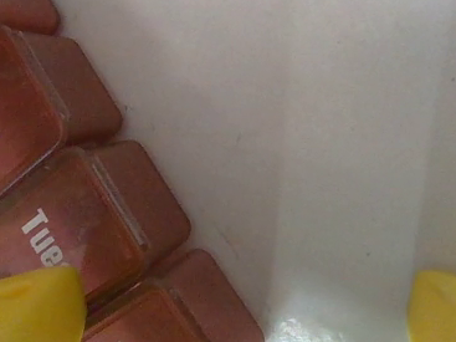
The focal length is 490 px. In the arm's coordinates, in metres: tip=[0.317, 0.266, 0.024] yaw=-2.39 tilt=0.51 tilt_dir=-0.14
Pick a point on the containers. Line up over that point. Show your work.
Containers: pixel (5, 118)
Going straight down, the gripper lands at: (261, 272)
Gap right in the image ≈ -0.045 m
Gap up in the image ≈ 0.032 m
Image right, in the arm's axes = (cos(yaw), sin(yaw)) = (cos(-2.39), sin(-2.39)) = (-0.731, -0.683)
Image up, in the arm's axes = (-sin(yaw), cos(yaw)) = (0.683, -0.731)
Move = gap right × image right + gap up × image up = -0.045 × (-0.731, -0.683) + 0.032 × (0.683, -0.731) = (0.055, 0.007) m
Goal = tip + move = (0.317, 0.266) + (0.055, 0.007) = (0.372, 0.273) m
Distance to move = √(0.055² + 0.007²) = 0.055 m
Lined up to begin with (within 0.02 m)? 0.055 ≥ 0.02, so no
